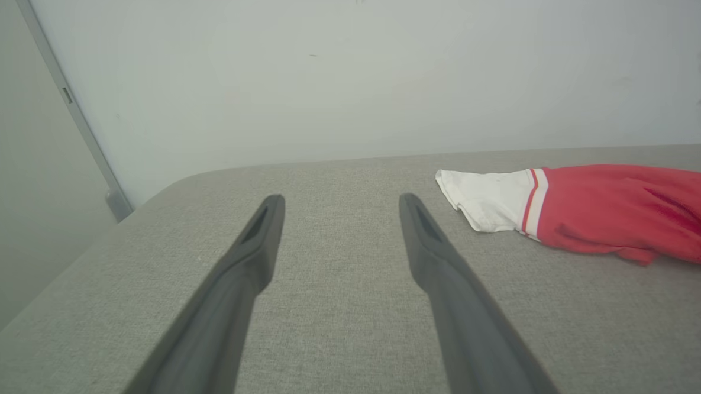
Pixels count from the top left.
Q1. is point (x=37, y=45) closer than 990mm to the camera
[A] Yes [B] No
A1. A

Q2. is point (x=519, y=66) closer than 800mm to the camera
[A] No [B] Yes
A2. B

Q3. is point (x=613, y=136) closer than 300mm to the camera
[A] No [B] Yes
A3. A

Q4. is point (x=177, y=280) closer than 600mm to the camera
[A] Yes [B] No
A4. A

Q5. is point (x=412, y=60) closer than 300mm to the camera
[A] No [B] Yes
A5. A

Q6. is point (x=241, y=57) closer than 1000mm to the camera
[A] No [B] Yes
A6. B

